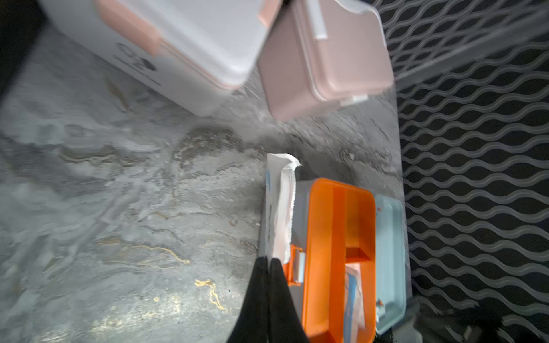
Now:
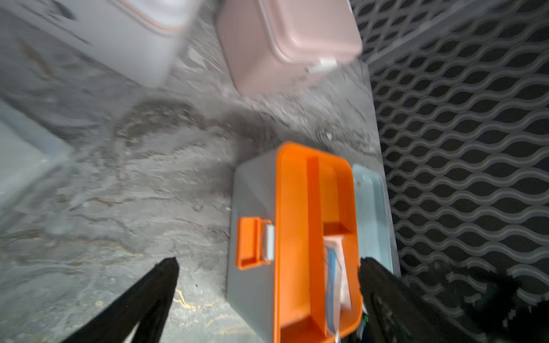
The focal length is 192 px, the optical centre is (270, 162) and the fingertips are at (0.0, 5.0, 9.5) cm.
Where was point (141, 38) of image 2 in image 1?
[207, 89]
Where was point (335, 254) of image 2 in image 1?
[355, 281]
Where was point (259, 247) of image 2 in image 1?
[291, 270]
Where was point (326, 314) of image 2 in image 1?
[344, 333]
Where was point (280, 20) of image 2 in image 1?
[321, 69]
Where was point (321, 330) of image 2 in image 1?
out of view
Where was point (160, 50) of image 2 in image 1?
[219, 97]
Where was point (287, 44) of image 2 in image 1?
[325, 88]
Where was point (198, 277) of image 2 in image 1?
[231, 283]
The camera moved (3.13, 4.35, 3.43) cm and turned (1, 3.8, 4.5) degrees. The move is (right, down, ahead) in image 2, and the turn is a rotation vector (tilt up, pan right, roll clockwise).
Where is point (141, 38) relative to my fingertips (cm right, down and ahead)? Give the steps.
Same point in image 1: (207, 89)
Lens distortion: small
Without the rotation = (207, 89) rotated by (-1, -3.8, -4.5) degrees = (187, 97)
Shift in y = 97 − 38 = 59 px
Pixels from centre = 97 − 162 = -65 px
Depth = (focal length × move down − pixels from centre × move ahead) / shift = (192 × 4.35 − (-65) × 3.43) / 59 = (835.2 − (-222.95)) / 59 = 1058.15 / 59 = 17.9 cm
Right of the camera ≈ -12.0 cm
Down from the camera ≈ -10.8 cm
Offset = (right, down, depth) − fingertips = (-12.0, -10.8, 17.9) − (0.0, 5.0, 9.5) = (-12.0, -15.8, 8.4) cm
Would closing now pinch that exact spot? no
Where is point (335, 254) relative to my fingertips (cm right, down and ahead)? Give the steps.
Same point in image 1: (355, 281)
Lens distortion: small, but non-square pixels can throw off triangulation
Estimated depth ≈ 27.1 cm
Right of the camera ≈ 9.2 cm
Down from the camera ≈ 12.2 cm
Offset = (right, down, depth) − fingertips = (9.2, 12.2, 27.1) − (0.0, 5.0, 9.5) = (9.2, 7.2, 17.6) cm
Would closing now pinch that exact spot? no
